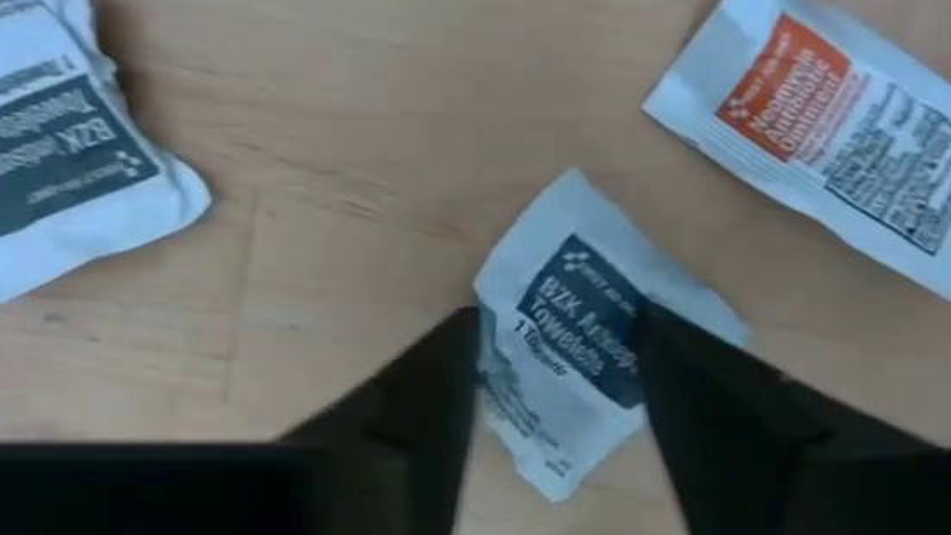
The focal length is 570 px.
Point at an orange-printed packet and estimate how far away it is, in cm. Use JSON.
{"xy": [837, 113], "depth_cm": 9.7}
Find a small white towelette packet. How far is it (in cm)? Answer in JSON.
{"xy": [577, 341], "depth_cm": 10.8}
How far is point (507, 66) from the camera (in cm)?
9.9
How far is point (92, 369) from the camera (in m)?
0.12
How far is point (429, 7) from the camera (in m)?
0.10
